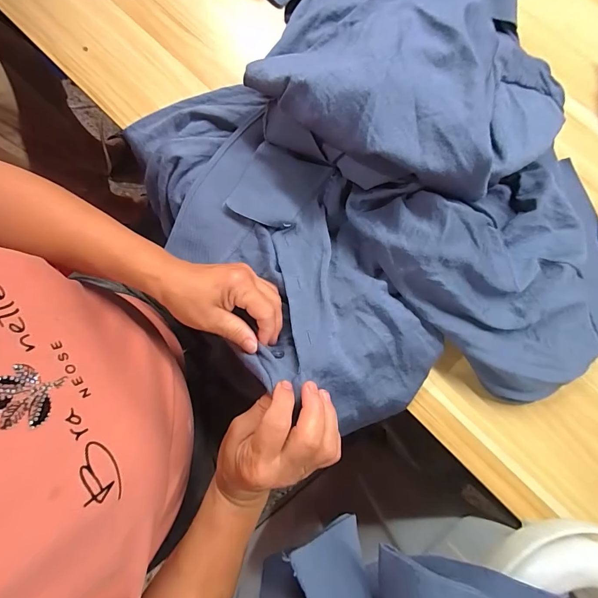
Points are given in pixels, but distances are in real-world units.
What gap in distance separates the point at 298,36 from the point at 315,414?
1.227 ft

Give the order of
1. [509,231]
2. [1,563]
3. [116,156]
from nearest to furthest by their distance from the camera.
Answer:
1. [1,563]
2. [509,231]
3. [116,156]

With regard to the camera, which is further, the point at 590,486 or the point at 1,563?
the point at 590,486

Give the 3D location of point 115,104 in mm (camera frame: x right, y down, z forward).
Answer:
(-220, -234, 389)

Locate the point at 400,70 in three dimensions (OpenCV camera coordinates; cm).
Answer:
(8.5, -19.4, 27.3)

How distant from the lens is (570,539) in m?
0.274

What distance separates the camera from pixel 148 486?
245 millimetres

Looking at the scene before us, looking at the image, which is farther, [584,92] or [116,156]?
[116,156]

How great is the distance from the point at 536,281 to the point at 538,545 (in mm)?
215

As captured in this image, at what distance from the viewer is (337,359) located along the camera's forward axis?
1.035 ft

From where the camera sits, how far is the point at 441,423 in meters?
0.364

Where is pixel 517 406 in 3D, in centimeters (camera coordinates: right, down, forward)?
(22.4, 10.8, 36.8)

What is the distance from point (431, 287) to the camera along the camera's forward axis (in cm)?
31.6

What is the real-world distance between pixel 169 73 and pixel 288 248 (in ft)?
0.868

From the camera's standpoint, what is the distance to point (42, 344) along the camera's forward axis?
0.226 meters

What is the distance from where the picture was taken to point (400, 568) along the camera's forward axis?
0.838ft

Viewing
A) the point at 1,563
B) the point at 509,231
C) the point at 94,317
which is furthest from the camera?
the point at 509,231

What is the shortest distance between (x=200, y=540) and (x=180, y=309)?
0.603 ft

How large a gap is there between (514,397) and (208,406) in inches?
13.21

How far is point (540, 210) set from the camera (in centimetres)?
33.9

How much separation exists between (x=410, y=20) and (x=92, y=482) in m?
0.431

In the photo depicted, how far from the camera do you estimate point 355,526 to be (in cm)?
32.2

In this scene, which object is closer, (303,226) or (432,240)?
(432,240)
